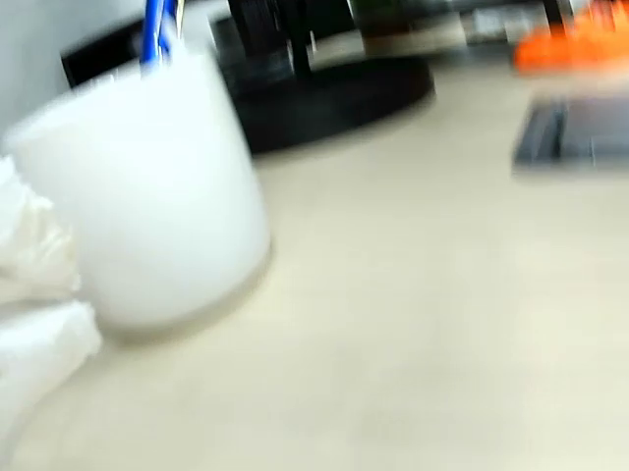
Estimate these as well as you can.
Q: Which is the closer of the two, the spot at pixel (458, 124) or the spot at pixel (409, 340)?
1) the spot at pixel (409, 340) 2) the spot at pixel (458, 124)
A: 1
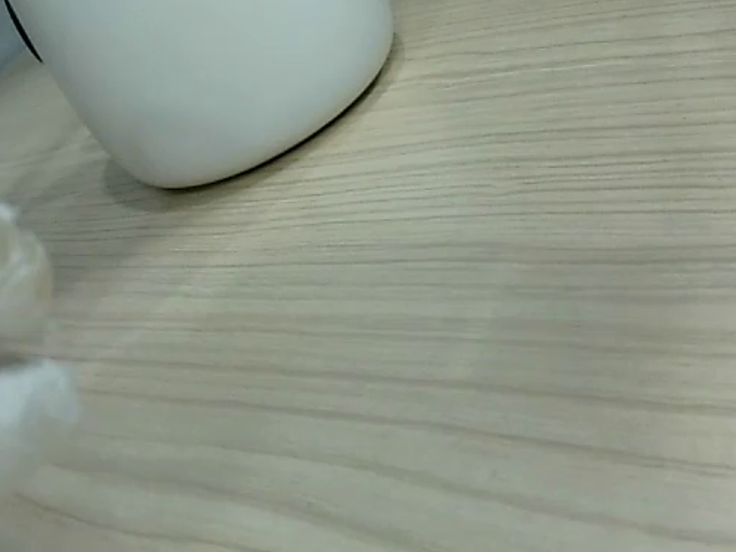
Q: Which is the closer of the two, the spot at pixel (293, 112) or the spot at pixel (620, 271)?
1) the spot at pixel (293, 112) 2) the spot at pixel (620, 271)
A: 2
